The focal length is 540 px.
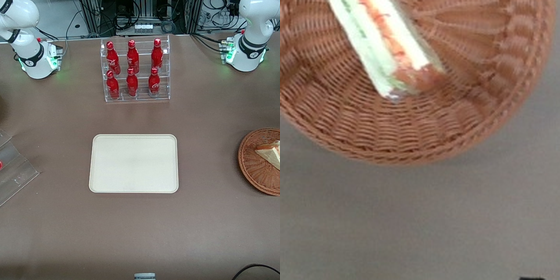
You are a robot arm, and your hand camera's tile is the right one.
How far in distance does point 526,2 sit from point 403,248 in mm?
313

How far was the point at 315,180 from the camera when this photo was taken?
61.0 cm

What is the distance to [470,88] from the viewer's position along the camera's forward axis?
55.6 centimetres

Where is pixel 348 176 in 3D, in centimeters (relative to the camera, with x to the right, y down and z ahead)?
(-8.1, 4.1, 60.8)

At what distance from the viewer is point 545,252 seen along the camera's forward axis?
2.088 ft

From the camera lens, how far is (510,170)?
1.977ft

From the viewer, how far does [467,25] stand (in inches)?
21.14

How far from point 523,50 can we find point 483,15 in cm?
5.6

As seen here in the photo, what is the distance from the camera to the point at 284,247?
639mm

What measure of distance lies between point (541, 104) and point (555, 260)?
0.625 ft

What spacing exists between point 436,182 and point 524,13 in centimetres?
21.1

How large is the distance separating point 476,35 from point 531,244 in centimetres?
25.5

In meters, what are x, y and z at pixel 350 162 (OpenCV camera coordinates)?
(-0.079, 0.025, 0.603)

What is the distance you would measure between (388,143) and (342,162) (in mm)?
79

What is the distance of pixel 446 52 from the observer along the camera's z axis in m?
0.545

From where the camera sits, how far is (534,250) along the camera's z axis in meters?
0.636

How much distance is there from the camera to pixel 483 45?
0.544m

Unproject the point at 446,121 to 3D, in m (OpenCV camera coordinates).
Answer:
(0.027, -0.020, 0.554)
